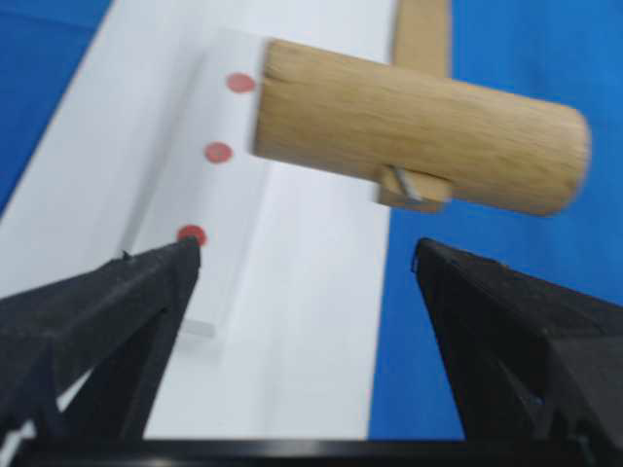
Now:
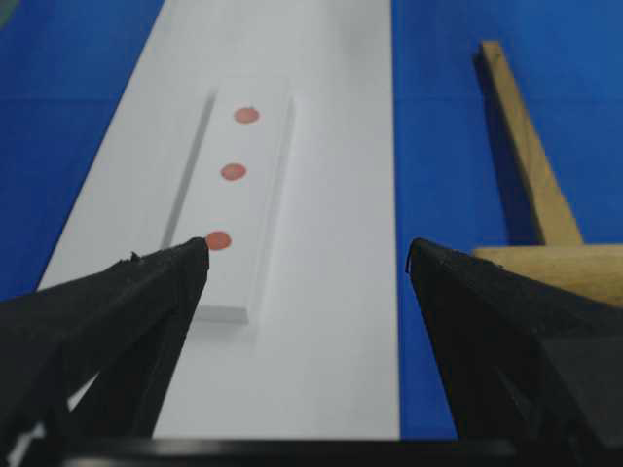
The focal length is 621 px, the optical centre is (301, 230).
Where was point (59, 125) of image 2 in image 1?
[23, 55]
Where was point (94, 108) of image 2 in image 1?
[66, 40]
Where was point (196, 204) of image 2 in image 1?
[172, 188]
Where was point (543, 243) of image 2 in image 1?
hidden
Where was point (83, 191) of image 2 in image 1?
[44, 146]
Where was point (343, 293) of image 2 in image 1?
[321, 313]
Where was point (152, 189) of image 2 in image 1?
[123, 155]
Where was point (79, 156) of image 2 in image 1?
[43, 99]
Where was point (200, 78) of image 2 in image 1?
[190, 22]
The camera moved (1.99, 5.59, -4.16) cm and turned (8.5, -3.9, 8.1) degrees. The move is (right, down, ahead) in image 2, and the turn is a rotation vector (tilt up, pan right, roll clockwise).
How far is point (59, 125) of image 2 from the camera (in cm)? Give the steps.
In image 1: (23, 55)
Lens distortion: small
With the camera's turn undone = (23, 55) rotated by (-8.5, 3.9, -8.1) degrees = (64, 190)
Disparity in y = 190 - 125 = 65 px
Pixels from centre = 190 - 230 = -40 px
Depth = (focal length · move down - pixels from centre · move ahead) / disparity = (621 · 5.59 - (-40) · (-4.16)) / 65 = (3471.39 - 166.4) / 65 = 3304.99 / 65 = 50.8 cm
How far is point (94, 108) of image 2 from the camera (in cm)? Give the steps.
In image 1: (66, 40)
Lens distortion: small
With the camera's turn undone = (66, 40) rotated by (-8.5, 3.9, -8.1) degrees = (102, 170)
Disparity in y = 170 - 108 = 62 px
Pixels from centre = 170 - 230 = -60 px
Depth = (focal length · move down - pixels from centre · move ahead) / disparity = (621 · 5.59 - (-60) · (-4.16)) / 62 = (3471.39 - 249.6) / 62 = 3221.79 / 62 = 52.0 cm
